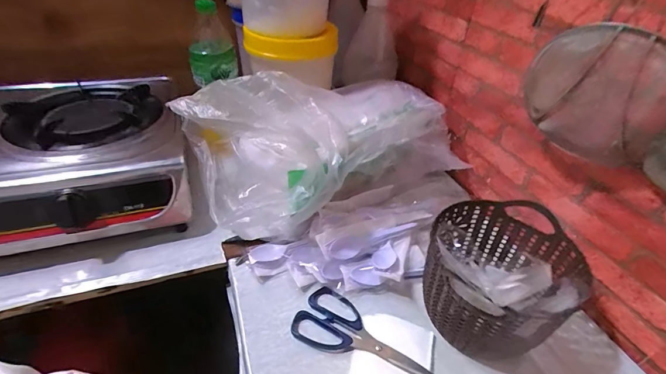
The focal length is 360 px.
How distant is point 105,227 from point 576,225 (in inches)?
23.79

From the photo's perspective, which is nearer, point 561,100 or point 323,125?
point 561,100

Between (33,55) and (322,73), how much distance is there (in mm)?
533

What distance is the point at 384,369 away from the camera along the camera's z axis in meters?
0.394

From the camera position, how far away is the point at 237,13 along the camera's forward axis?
0.577 metres

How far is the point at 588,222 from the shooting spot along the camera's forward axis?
0.443 metres

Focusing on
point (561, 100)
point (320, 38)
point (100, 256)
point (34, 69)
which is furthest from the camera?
point (34, 69)

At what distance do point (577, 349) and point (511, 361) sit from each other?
0.292ft

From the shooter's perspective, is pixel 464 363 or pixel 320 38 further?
pixel 320 38

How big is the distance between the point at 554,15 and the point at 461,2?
0.167 m

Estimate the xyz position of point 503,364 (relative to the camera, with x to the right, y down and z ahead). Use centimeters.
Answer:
(19.7, 20.6, 41.1)

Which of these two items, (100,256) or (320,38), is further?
(320,38)

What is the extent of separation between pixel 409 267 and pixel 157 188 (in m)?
0.357

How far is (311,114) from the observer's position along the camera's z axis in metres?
0.466

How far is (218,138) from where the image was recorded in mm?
581

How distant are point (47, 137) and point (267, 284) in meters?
0.357

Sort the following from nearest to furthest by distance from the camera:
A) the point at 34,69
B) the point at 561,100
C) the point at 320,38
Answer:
the point at 561,100, the point at 320,38, the point at 34,69

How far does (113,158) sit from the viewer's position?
1.539ft

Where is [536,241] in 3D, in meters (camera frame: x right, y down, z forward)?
(0.251, 0.067, 0.438)

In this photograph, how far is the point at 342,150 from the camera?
46.0cm

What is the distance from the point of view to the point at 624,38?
0.990 feet

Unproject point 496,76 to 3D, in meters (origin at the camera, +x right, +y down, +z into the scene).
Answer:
(0.235, -0.159, 0.512)

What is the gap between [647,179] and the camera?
1.200 feet
